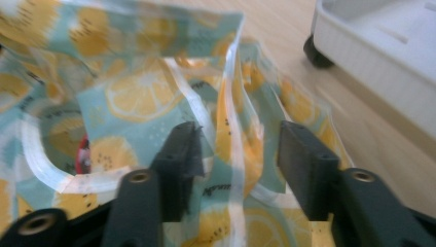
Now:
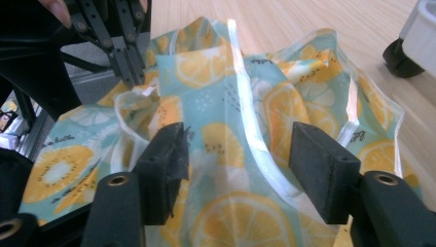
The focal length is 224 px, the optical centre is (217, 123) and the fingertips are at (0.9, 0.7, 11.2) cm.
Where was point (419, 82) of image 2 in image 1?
[336, 72]
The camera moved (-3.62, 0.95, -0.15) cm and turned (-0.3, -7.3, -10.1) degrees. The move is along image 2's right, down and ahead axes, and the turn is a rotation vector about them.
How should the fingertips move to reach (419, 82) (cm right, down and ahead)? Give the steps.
Match in image 1: (336, 72)
Lens distortion: small
Without the rotation = (336, 72) rotated by (0.3, 7.3, 10.1) degrees = (384, 93)
Shift in x = 384 - 419 = -35 px
Pixels from centre = 384 - 217 = 167 px
Depth = (focal length * move right - pixels from centre * move ahead) / shift = (224 * (-3.62) - 167 * (-0.15)) / (-35) = (-810.88 - (-25.05)) / (-35) = -785.83 / (-35) = 22.5 cm
Right of the camera = (x - centre x) * depth / focal length = (419 - 217) * 22.5 / 224 = 20.3 cm
Down from the camera = (y - centre y) * depth / focal length = (82 - 123) * 22.5 / 224 = -4.1 cm
Offset = (right, down, depth) - fingertips = (20.3, -4.1, 22.5) - (0.9, 0.7, 11.2) = (19.4, -4.8, 11.3) cm
Between the fingers? no
